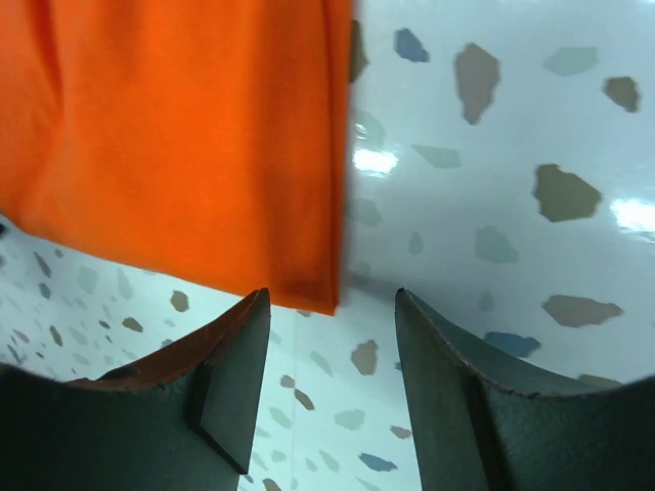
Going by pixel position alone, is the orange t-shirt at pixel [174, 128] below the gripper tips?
No
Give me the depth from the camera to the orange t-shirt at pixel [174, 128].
~151 mm
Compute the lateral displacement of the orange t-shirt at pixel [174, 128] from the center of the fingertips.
Left 60 mm
